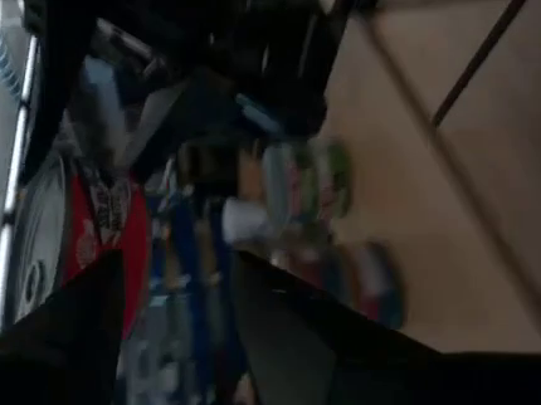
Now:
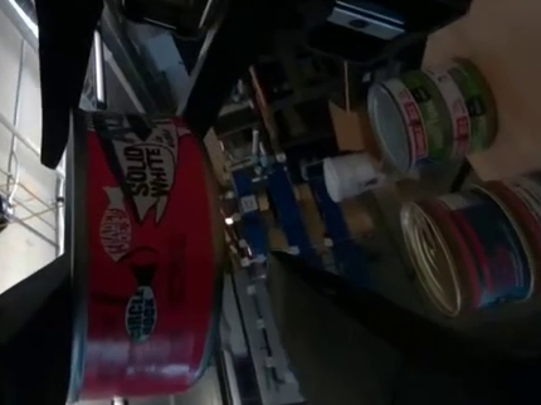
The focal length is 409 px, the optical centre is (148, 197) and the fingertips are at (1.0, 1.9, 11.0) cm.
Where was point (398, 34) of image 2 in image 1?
[280, 130]
